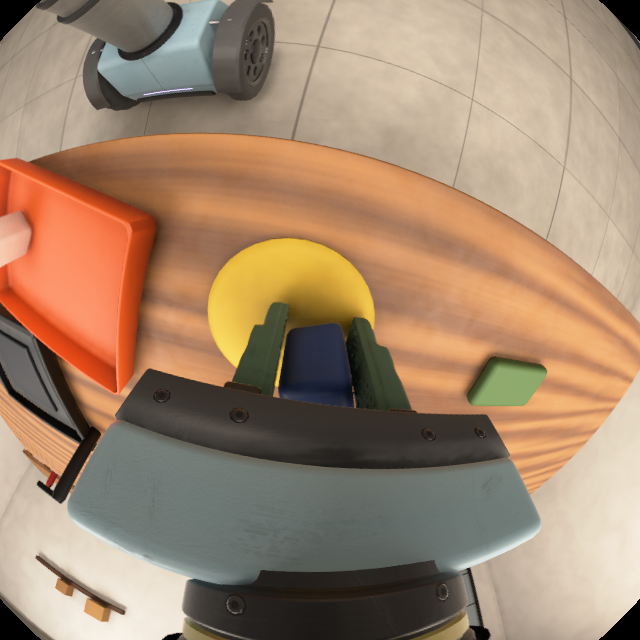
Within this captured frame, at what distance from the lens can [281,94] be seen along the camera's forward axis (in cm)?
61.9

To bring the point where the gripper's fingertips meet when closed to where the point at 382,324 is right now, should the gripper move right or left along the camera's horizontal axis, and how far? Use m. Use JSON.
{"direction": "right", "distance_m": 0.043}

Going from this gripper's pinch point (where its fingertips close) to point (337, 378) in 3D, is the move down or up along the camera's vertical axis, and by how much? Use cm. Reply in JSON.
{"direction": "down", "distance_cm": 2.2}

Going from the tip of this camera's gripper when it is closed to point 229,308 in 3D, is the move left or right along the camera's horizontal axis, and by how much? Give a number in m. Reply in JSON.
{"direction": "left", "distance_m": 0.056}

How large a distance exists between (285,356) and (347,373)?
0.111 ft

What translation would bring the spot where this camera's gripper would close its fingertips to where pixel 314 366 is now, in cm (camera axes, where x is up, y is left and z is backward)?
(-1.9, 0.1, 3.6)

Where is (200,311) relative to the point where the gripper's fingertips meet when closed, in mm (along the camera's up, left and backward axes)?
(8, 80, -8)

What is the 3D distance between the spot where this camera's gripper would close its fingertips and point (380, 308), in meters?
0.04

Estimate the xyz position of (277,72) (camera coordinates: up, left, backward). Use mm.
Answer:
(845, 145, -573)

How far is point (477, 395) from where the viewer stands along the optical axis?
7.32 inches

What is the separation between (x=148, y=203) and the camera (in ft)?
0.41

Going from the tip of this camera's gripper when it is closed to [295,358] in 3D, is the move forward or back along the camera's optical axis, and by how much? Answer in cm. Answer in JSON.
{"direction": "back", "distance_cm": 2.9}

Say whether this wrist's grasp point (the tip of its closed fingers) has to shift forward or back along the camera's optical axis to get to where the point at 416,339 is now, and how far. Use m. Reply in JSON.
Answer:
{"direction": "forward", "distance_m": 0.021}

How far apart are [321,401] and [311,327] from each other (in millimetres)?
49

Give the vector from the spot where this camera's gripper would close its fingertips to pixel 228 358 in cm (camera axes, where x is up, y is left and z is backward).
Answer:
(-2.5, 6.4, -2.1)

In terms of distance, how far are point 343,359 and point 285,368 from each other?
2.8 cm

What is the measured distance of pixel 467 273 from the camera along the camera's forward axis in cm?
15.0

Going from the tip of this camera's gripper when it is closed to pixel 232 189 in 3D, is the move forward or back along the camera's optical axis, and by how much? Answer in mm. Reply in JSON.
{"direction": "back", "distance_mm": 28}

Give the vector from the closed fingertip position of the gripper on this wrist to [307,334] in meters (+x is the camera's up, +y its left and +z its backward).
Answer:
(-0.005, 0.006, 0.012)

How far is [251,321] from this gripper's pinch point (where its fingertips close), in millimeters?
43
